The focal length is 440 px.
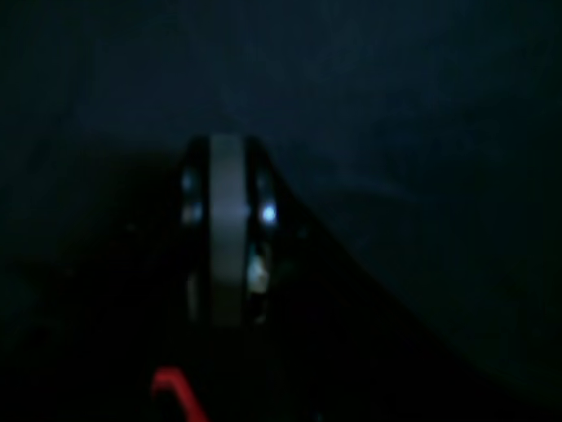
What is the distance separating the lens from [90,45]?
0.206m

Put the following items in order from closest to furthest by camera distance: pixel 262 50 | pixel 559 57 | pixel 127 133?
pixel 559 57 < pixel 262 50 < pixel 127 133

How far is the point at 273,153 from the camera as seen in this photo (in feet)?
0.595

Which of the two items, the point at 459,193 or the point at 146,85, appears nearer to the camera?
the point at 459,193

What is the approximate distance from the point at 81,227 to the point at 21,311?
0.159 meters

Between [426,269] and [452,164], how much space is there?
0.142 ft

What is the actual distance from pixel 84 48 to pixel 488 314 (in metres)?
0.212

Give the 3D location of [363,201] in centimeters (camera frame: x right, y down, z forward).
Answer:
(3.0, -0.4, 17.4)

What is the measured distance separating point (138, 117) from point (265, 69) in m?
0.080

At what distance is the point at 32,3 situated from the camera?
0.697 feet

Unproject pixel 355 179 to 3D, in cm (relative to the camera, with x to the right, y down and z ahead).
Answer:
(2.7, -1.2, 17.1)

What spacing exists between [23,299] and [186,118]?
27.0 cm

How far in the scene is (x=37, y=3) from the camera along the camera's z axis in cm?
21.0

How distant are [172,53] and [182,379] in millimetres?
215

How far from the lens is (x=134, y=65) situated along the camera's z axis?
199 millimetres

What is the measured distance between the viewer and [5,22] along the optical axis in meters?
0.228

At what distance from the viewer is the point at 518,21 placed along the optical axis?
12.5cm

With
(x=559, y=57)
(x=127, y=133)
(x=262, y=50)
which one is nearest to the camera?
(x=559, y=57)

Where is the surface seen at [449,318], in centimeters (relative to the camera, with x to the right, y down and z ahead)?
(6.2, 4.0, 17.8)

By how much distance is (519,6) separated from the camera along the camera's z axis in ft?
0.405

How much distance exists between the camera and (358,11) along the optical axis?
142 mm

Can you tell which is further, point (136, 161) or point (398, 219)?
point (136, 161)

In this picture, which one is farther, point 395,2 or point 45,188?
point 45,188
